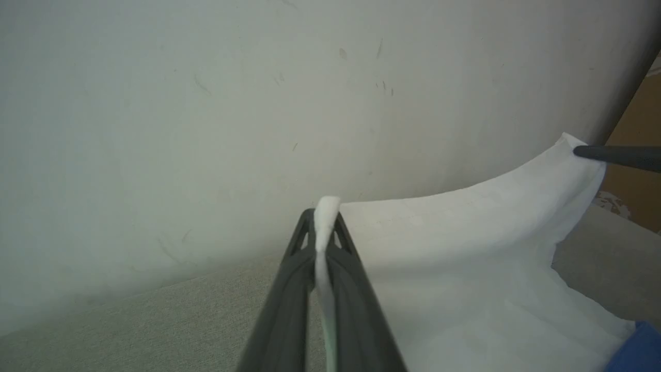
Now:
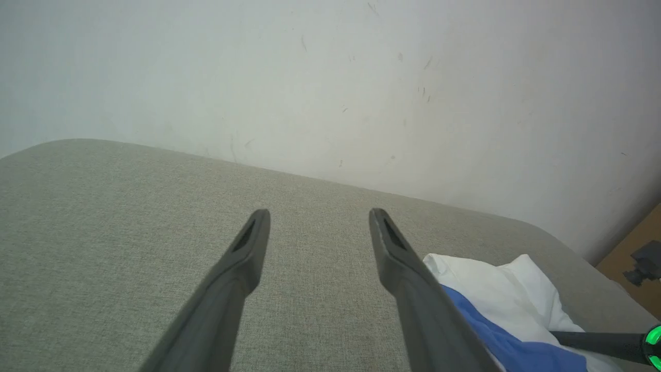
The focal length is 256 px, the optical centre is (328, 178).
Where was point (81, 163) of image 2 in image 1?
out of view
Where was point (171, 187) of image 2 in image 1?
out of view
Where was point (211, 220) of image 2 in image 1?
out of view
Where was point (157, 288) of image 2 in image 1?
out of view
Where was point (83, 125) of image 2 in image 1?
out of view
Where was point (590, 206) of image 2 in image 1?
[589, 143]
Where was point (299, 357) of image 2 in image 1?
out of view
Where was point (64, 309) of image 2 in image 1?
out of view
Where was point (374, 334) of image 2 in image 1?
out of view
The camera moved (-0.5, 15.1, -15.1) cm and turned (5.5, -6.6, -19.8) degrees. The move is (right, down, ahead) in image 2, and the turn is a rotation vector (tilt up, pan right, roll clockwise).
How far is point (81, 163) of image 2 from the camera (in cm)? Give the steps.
Match in image 1: out of view, so can't triangulate
Estimated depth ≈ 35.2 cm
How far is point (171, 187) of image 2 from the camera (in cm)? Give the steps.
Match in image 1: out of view, so can't triangulate
Estimated depth ≈ 34.0 cm
